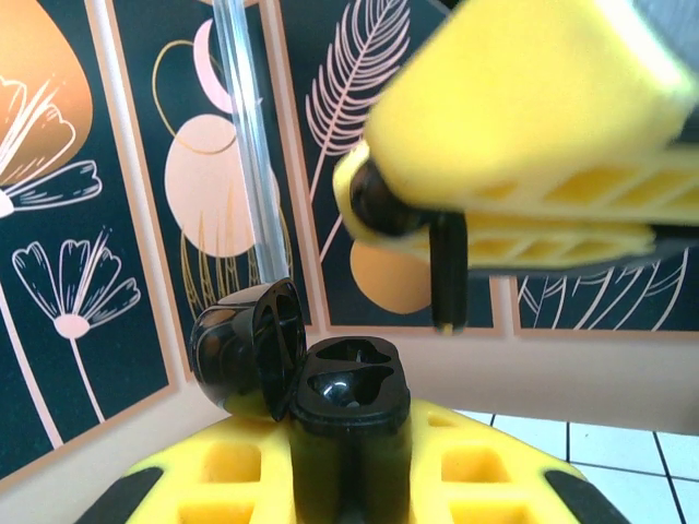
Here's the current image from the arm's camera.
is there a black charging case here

yes

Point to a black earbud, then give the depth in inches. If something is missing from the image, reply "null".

(442, 268), 3 in

